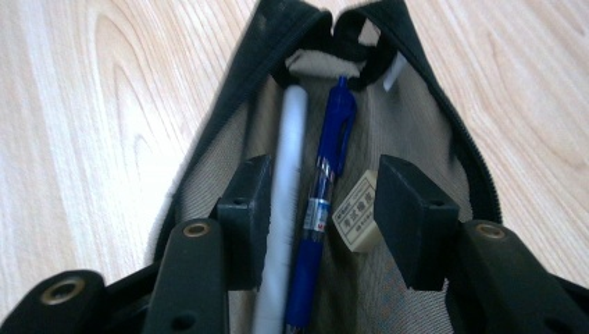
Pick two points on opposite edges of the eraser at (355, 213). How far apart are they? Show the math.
True size ≈ 3.2 cm
Edge pixels: (354, 185), (358, 250)
Apparent size = √((358 - 354)² + (250 - 185)²) = 65 px
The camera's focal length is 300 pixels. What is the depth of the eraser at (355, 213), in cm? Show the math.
Distance = focal length · true size / apparent size = 300 · 3.2 / 65 = 14.8 cm
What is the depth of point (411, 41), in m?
0.112
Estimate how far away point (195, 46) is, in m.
0.186
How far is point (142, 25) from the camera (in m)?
0.190
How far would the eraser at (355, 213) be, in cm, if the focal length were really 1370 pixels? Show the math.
Distance = focal length · true size / apparent size = 1370 · 3.2 / 65 = 67.4 cm
